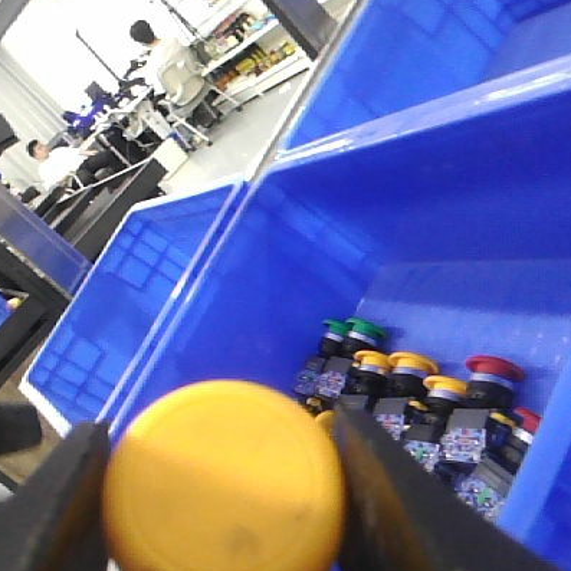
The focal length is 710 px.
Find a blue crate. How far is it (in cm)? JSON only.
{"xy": [118, 311], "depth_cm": 107.2}
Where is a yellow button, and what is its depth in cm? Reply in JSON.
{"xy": [223, 483], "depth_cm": 10.7}
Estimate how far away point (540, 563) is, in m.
0.072
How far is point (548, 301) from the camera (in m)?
0.517
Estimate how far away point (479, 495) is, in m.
0.439
